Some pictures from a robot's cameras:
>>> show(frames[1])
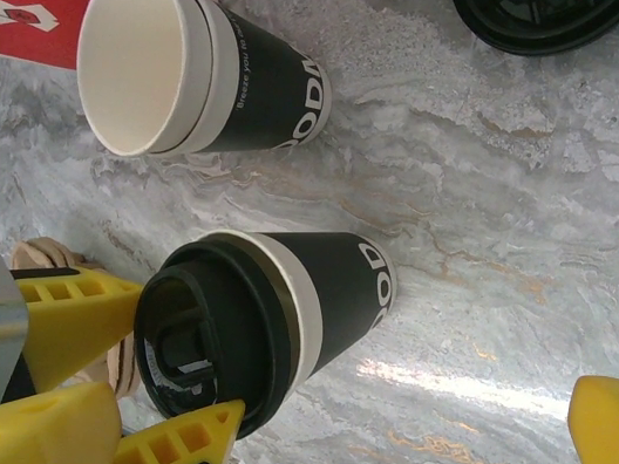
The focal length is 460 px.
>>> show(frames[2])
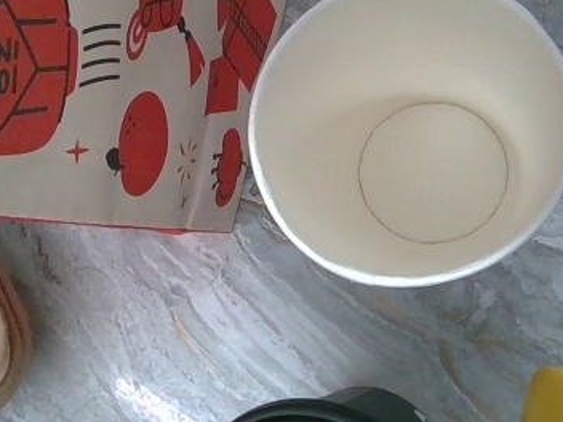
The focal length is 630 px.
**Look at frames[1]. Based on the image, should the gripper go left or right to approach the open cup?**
left

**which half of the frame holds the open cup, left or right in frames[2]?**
right

